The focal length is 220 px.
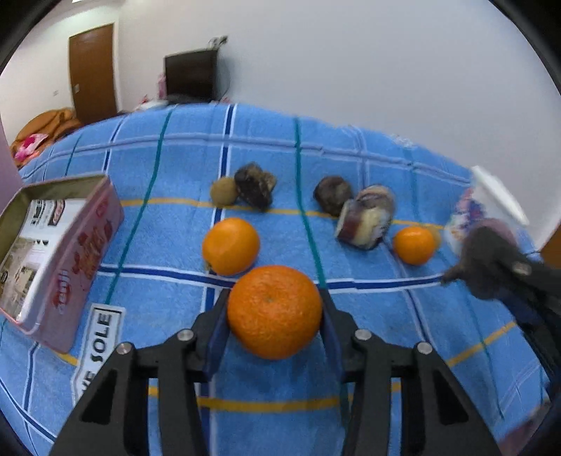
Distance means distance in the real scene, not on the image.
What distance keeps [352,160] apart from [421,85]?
0.982m

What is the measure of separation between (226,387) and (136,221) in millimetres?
159

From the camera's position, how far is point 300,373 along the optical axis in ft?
0.344

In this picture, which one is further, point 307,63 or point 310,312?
point 307,63

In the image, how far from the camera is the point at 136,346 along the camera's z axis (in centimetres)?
9.8

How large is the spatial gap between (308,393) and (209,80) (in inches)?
68.77

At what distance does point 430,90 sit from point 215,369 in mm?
1207

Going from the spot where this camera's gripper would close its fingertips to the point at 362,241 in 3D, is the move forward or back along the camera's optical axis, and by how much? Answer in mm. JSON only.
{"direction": "forward", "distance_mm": 32}

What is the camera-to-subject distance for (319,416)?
88 mm

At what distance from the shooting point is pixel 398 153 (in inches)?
8.91

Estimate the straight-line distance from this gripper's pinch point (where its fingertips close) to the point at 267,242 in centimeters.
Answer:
5.1

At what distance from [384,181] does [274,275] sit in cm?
19.9

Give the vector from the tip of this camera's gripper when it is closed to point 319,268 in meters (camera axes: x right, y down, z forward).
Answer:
(0.034, -0.013, 0.026)

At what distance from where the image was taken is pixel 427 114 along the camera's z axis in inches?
27.84

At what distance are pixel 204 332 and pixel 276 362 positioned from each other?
5.2 cm

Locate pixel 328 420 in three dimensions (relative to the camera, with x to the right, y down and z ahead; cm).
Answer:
(3.0, 10.1, 8.6)

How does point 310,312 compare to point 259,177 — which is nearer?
point 310,312

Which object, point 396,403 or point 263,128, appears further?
point 263,128

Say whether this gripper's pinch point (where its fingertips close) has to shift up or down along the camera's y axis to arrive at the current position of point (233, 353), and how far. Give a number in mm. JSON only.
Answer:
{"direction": "down", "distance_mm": 29}

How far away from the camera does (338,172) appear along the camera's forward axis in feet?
0.719

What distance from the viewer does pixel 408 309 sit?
138mm

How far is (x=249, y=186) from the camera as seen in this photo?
0.168 metres

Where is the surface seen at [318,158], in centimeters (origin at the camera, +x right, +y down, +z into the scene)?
(4.8, -8.8, 21.8)

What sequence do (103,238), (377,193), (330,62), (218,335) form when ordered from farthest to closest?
(330,62), (377,193), (103,238), (218,335)

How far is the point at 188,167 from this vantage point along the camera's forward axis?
0.669 ft

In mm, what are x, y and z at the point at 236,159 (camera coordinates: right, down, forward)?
(-40, -84, 210)

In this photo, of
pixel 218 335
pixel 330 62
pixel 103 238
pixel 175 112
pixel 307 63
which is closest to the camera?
pixel 218 335
